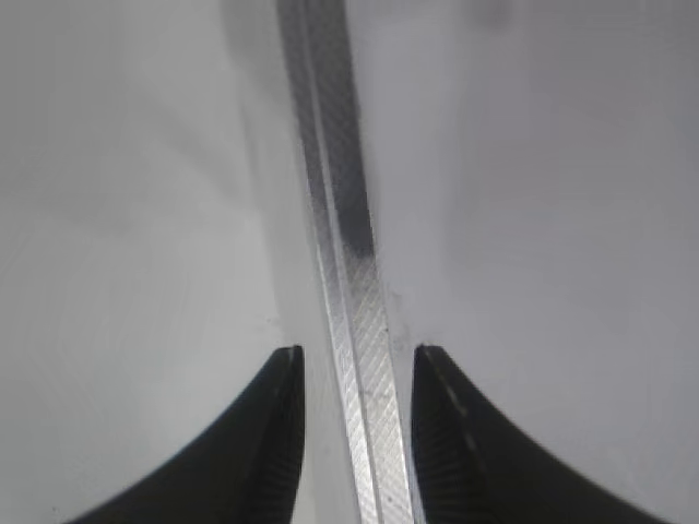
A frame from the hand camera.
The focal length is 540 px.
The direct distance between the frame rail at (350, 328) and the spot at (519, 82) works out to 8.6 centimetres.
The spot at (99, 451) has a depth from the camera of 17.8 centimetres.
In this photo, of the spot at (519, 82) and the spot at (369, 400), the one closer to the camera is the spot at (519, 82).
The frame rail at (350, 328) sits 16.6 centimetres from the camera.
